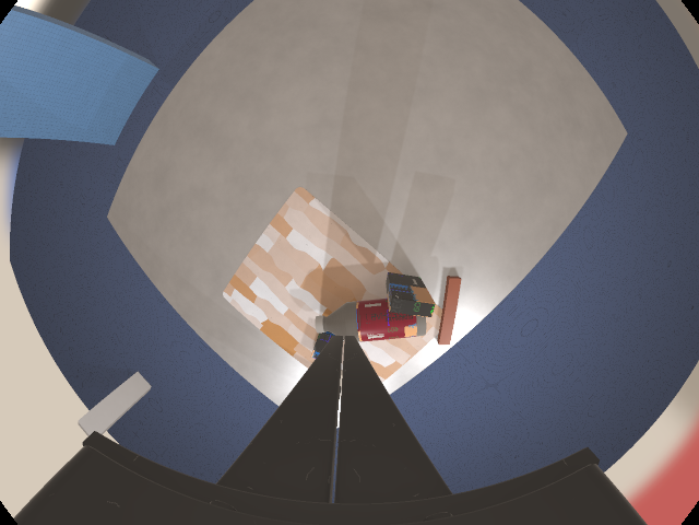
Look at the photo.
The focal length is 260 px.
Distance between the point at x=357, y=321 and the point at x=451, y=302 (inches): 7
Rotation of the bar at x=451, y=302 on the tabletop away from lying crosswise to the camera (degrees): 88
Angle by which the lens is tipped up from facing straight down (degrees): 14
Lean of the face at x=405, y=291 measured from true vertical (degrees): 0
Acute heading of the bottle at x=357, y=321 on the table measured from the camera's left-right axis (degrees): 8
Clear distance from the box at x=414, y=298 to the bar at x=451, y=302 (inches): 2
